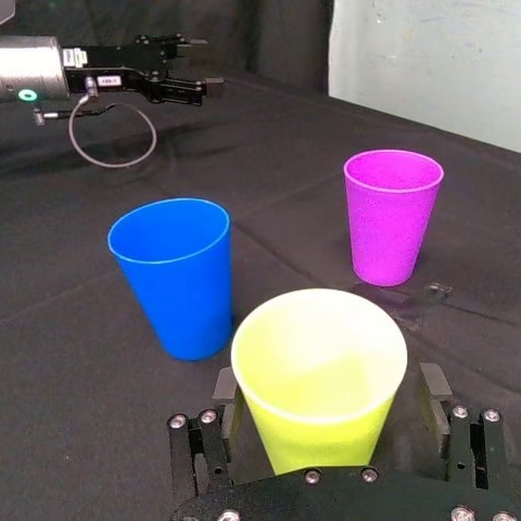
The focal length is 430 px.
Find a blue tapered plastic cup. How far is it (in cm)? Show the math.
Pixel: (169, 244)
Edge pixels: (168, 200), (171, 356)
Apparent span = sqrt((171 - 168)^2 + (356 - 200)^2) = 156 px
Real span ≈ 9.3 cm
Distance from the camera = focal length * real span / apparent span = 430 * 9.3 / 156 = 25.6 cm
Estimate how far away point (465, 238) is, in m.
0.357
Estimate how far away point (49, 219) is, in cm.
39.7
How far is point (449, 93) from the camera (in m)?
0.815
